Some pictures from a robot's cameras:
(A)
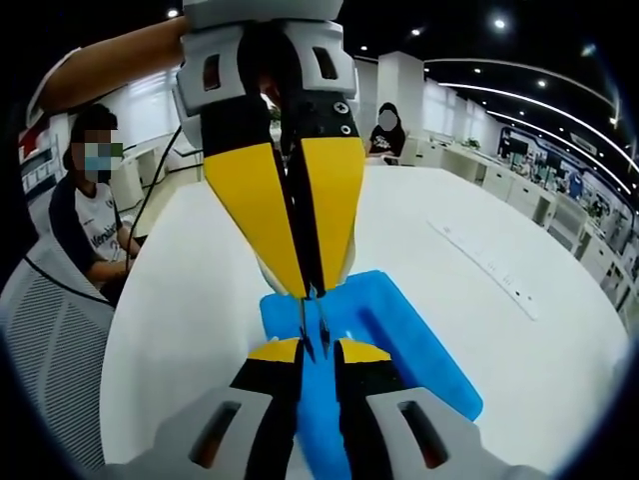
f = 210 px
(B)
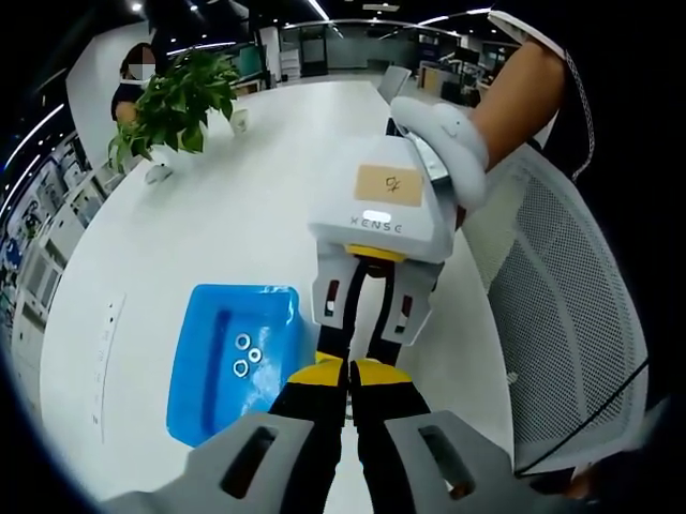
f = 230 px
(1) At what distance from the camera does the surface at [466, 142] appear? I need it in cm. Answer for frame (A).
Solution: 382 cm
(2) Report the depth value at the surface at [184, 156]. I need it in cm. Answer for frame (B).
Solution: 56 cm
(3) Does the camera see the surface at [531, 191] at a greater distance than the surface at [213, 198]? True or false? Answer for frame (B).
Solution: false
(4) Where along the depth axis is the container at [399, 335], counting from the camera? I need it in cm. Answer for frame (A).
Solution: 17 cm
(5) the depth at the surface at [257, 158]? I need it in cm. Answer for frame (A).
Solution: 5 cm
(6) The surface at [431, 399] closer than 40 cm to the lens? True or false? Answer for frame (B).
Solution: true
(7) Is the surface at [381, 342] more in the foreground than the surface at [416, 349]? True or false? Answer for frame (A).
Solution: false
